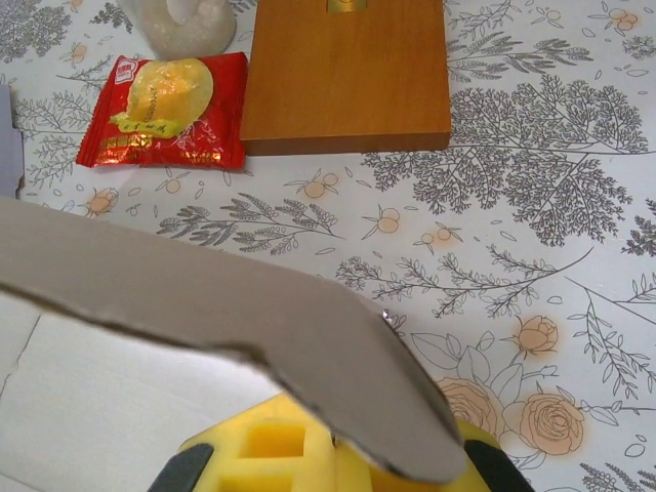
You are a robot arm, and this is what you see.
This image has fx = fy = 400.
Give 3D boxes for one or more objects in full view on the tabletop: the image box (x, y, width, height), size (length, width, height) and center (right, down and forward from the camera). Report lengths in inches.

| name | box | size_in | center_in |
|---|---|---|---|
| red snack packet | [76, 53, 172, 116] | [4.1, 3.1, 0.8] | [-4.0, -3.4, 10.0] |

